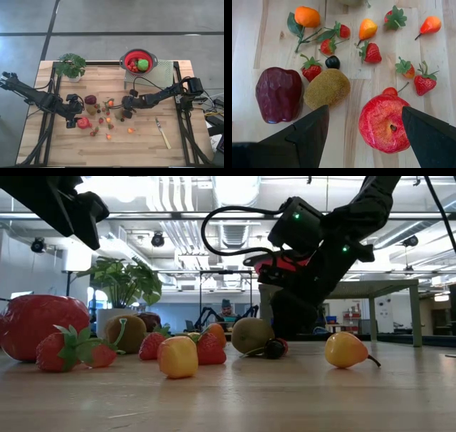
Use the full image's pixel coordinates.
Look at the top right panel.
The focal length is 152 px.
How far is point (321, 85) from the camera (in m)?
0.212
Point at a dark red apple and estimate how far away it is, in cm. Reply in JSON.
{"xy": [278, 94], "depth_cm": 20.7}
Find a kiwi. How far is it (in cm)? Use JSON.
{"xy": [326, 88], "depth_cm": 21.1}
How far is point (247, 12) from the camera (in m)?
0.303
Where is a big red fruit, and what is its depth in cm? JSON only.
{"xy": [384, 123], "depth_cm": 18.3}
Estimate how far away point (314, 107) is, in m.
0.213
